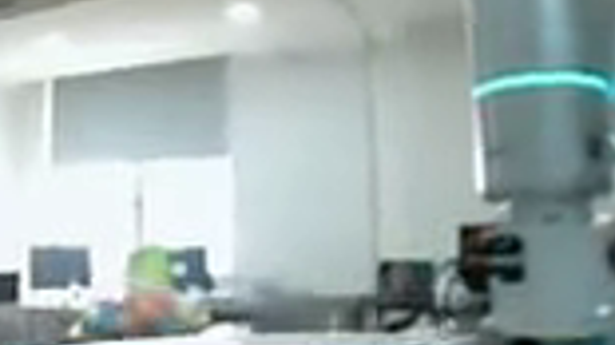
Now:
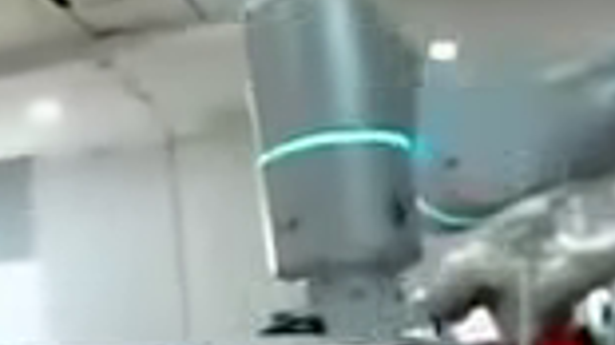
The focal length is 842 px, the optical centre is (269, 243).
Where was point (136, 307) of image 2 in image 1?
[327, 207]
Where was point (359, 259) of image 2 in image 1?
[554, 188]
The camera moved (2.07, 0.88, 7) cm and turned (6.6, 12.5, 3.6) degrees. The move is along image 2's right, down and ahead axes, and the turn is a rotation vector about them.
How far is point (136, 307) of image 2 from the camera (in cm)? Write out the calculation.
Same point in image 1: (327, 207)
Lens distortion: small
Corrected for the turn = (327, 207) rotated by (-6.6, -12.5, -3.6) degrees = (143, 307)
Shift in x = 143 − 136 = 7 px, too small to triangulate
Estimated depth ≈ 486.7 cm
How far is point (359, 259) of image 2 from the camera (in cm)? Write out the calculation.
Same point in image 1: (554, 188)
Lens distortion: too large to triangulate
Estimated depth ≈ 49.2 cm
